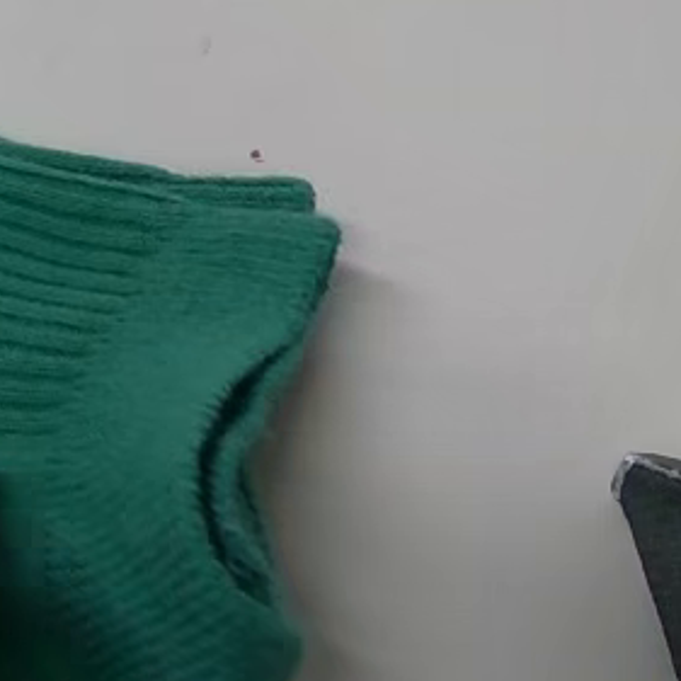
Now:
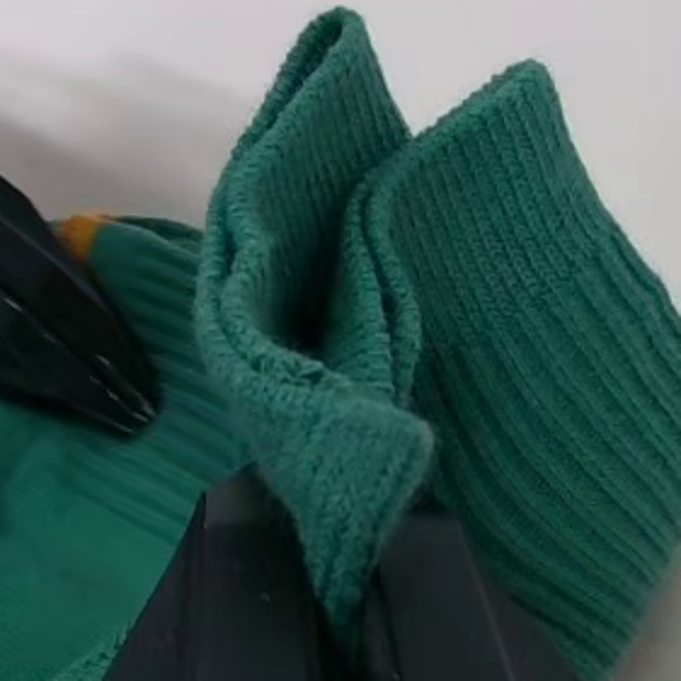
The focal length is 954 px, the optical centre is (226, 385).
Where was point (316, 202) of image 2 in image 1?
moved
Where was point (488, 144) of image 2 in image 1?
moved
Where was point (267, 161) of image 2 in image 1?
moved
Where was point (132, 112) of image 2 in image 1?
out of view
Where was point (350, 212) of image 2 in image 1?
moved
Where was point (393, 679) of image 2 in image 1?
on the gripper
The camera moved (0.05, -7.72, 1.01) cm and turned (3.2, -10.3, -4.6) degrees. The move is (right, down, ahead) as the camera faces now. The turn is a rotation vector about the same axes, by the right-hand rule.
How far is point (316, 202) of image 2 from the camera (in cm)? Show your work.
In image 1: it moved, so can't triangulate
Depth by eye ~ 9.6 cm
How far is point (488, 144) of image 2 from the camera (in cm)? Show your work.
In image 1: it moved, so can't triangulate
Depth by eye ~ 10.4 cm
